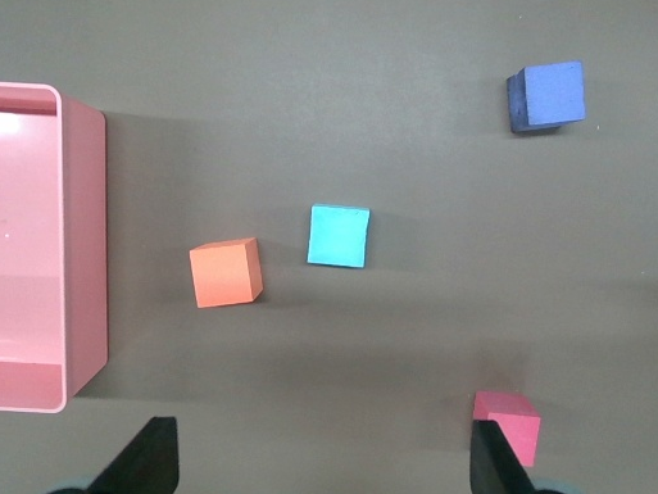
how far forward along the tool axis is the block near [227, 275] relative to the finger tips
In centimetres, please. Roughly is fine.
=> About 35 cm, forward only.
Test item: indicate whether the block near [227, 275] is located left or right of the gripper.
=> It's left for the block near [227, 275].
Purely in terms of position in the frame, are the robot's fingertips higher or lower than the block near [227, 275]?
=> The robot's fingertips are lower in the frame.
